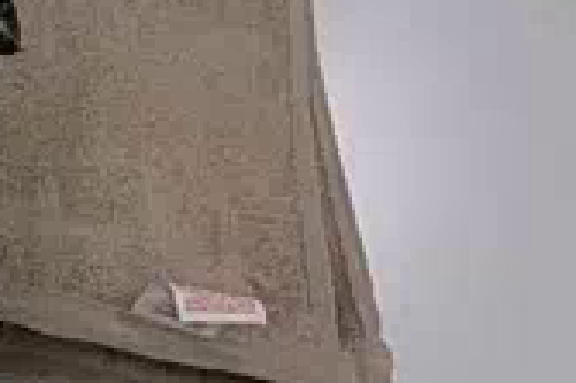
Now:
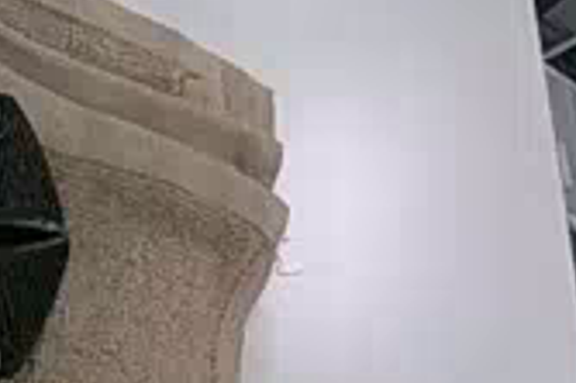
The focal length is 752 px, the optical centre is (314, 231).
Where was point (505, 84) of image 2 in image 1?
out of view
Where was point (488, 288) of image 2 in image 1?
out of view
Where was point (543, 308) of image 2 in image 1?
out of view
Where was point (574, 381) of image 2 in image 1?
out of view
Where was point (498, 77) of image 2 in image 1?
out of view
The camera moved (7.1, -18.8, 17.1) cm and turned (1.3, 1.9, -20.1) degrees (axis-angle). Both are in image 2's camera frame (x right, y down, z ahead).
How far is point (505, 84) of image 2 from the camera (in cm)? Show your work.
Match in image 1: out of view, so can't triangulate
Estimated depth ≈ 44.0 cm
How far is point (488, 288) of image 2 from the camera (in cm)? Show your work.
Match in image 1: out of view, so can't triangulate
Estimated depth ≈ 35.1 cm
